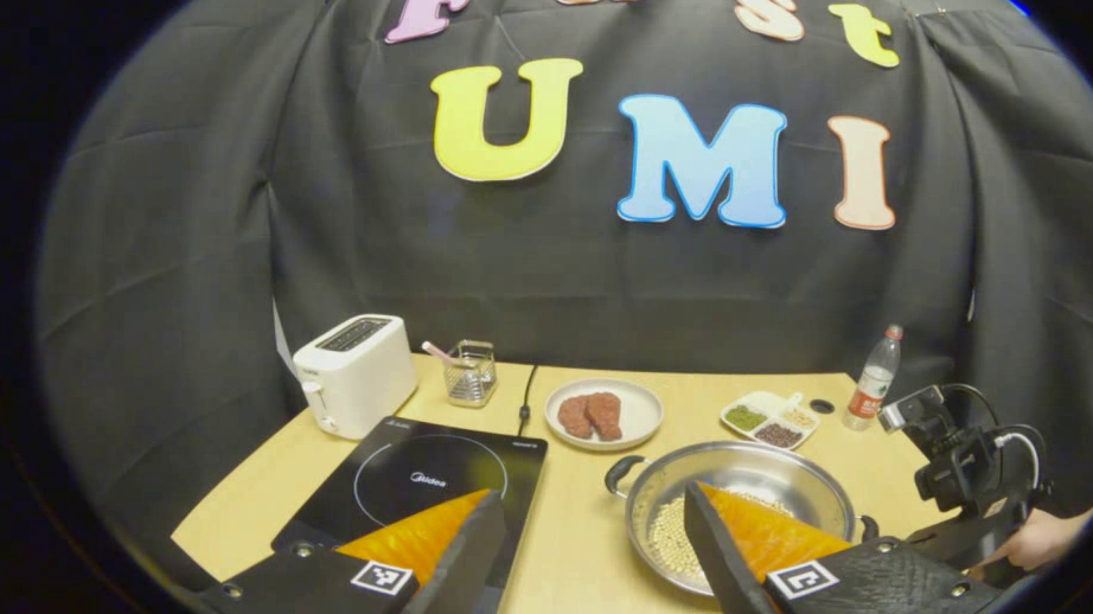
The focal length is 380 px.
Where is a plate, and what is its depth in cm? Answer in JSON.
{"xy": [638, 401], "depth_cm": 74.8}
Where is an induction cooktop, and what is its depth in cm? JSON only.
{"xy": [416, 464], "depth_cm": 45.7}
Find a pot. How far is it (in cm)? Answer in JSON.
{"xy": [748, 469], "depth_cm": 49.9}
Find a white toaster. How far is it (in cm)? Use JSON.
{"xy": [353, 365], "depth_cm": 52.0}
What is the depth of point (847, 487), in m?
0.465
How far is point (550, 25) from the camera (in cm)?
65.6
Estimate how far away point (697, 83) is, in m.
0.700
